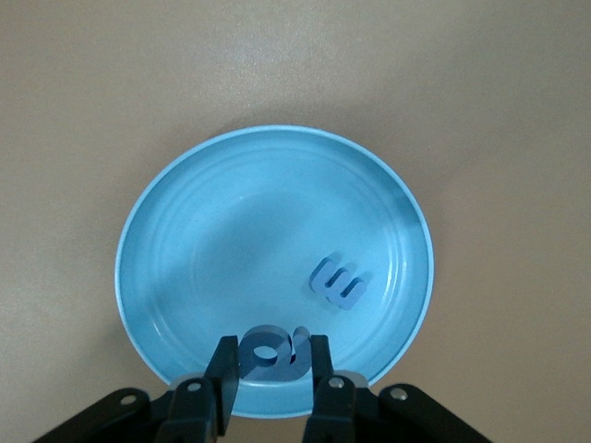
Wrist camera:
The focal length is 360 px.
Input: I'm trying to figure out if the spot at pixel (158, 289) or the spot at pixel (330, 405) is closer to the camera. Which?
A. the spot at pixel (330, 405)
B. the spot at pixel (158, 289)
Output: A
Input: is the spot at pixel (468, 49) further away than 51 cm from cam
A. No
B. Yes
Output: A
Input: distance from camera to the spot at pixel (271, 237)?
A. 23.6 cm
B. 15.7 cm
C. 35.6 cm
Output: A
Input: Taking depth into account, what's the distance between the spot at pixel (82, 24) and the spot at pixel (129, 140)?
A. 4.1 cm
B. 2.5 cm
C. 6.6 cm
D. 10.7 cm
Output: C
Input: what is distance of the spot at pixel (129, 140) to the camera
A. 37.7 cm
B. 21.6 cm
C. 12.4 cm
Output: B
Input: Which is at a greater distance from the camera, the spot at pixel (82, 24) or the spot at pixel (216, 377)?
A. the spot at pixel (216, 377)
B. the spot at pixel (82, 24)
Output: B
